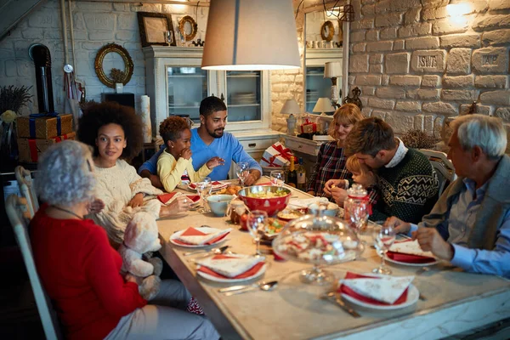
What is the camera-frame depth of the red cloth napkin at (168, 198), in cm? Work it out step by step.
Edges: (158, 199), (176, 192)
Physical size across the view ≈ 10.9 cm
Size in pixels = √((176 - 158)² + (199 - 192)²) = 19 px
Focal length ≈ 470 px
Distance = focal length · physical size / size in pixels = 470 · 10.9 / 19 = 269.6 cm
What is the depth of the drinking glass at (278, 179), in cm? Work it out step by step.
Edges: (277, 170), (277, 185)
Physical size across the view ≈ 9.0 cm
Size in pixels = 185 - 170 = 15 px
Distance = focal length · physical size / size in pixels = 470 · 9.0 / 15 = 282.0 cm
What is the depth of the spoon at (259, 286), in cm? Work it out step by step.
Edges: (225, 295), (278, 283)
Physical size across the view ≈ 17.4 cm
Size in pixels = √((278 - 225)² + (295 - 283)²) = 54 px
Distance = focal length · physical size / size in pixels = 470 · 17.4 / 54 = 151.4 cm
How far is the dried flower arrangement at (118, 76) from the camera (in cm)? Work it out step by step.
Edges: (109, 75), (125, 75)
Physical size across the view ≈ 17.5 cm
Size in pixels = 125 - 109 = 16 px
Distance = focal length · physical size / size in pixels = 470 · 17.5 / 16 = 514.1 cm
